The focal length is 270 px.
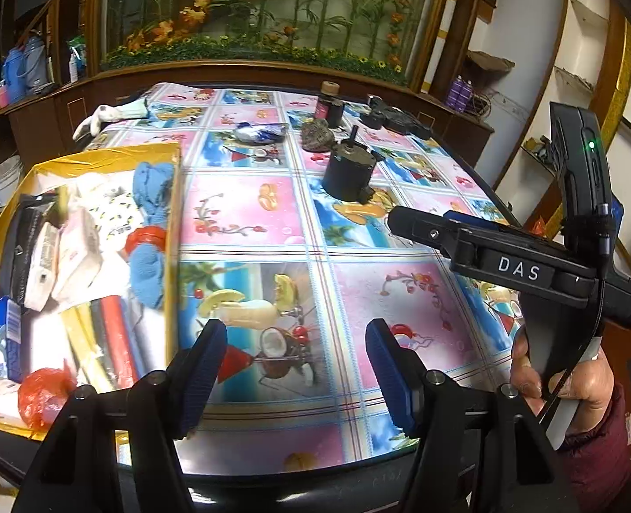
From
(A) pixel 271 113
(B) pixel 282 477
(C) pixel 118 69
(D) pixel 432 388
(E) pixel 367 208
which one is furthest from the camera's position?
(C) pixel 118 69

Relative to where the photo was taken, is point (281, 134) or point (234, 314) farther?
point (281, 134)

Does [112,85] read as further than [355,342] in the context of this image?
Yes

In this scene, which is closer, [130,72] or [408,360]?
[408,360]

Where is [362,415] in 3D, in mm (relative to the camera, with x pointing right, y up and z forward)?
(35, -113, 169)

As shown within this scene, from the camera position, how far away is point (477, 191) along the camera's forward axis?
468 millimetres

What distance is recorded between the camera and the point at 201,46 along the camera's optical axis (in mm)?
960

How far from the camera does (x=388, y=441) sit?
6.21 inches

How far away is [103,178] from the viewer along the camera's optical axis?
22.6 centimetres

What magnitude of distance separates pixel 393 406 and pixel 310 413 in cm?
10.6

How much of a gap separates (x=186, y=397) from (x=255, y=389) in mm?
112

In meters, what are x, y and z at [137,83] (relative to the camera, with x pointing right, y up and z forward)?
(-0.874, 0.871, 0.936)

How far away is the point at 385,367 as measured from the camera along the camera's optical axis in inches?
3.63

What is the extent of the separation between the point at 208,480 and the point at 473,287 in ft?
1.05

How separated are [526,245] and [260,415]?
18.0 centimetres

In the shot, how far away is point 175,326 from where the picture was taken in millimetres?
166

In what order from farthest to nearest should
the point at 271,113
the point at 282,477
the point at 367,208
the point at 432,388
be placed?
the point at 271,113 > the point at 367,208 > the point at 282,477 > the point at 432,388

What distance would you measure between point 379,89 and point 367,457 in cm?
155.1

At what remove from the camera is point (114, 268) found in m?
0.17

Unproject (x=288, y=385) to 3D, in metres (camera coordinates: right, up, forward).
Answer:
(-0.018, -0.090, 0.175)

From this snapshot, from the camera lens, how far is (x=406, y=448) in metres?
0.15

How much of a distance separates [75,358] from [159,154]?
0.26 meters

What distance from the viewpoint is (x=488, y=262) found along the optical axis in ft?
0.33
